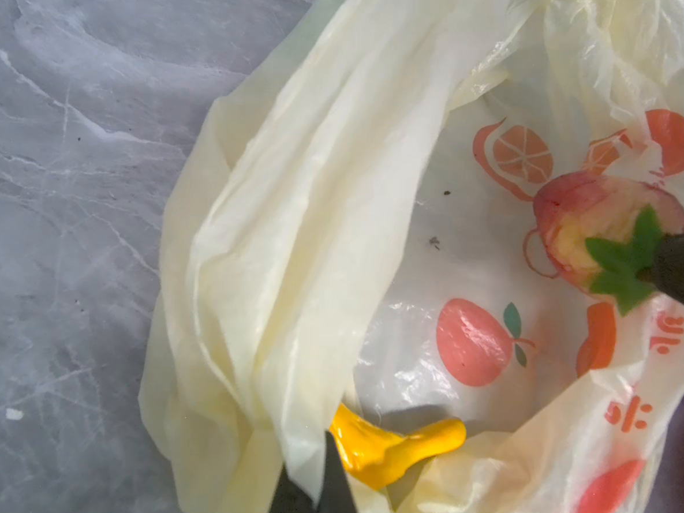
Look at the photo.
[request] How far does the red-and-yellow strawberry-like fruit located at [580, 213] lie from the point of view of this shot?
A) 18.9 cm B) 28.3 cm C) 42.4 cm D) 12.6 cm
[reply] A
[request] farther from camera: the point at [238, 382] than the yellow banana located at [388, 447]?
A) No B) Yes
[reply] A
[request] Tell me the distance from the camera to the point at [183, 7].
A) 4.7 cm B) 8.0 cm C) 13.7 cm D) 23.4 cm
[reply] D
[request] is the point at [146, 292] more distant from the lens than the point at [153, 104]
A) No B) Yes
[reply] A
[request] please estimate depth for the point at [323, 433]
A) 5.4 cm B) 23.3 cm C) 14.3 cm D) 8.8 cm
[reply] D
[request] How far back from the lens is the point at [350, 384]?
A) 11.3 cm B) 18.5 cm
[reply] B
